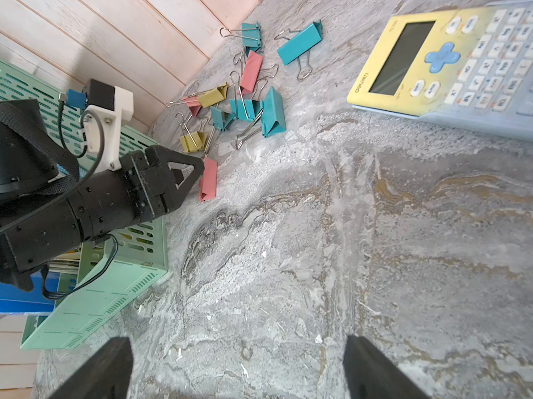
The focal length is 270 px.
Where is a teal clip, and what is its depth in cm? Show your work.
Location: (272, 121)
Edge pixels: (269, 90), (274, 133)
Size in pixels = √((274 - 269)² + (133 - 90)²) = 43 px
Physical size ≈ 5.3 cm
Distance = focal length × physical size / size in pixels = 270 × 5.3 / 43 = 33.3 cm
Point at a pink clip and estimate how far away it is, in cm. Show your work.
Location: (208, 183)
Edge pixels: (207, 199), (209, 158)
Size in pixels = √((209 - 207)² + (199 - 158)²) = 41 px
Physical size ≈ 5.6 cm
Distance = focal length × physical size / size in pixels = 270 × 5.6 / 41 = 36.9 cm
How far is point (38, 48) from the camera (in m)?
0.51
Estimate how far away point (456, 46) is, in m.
0.19
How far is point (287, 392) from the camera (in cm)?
21.5
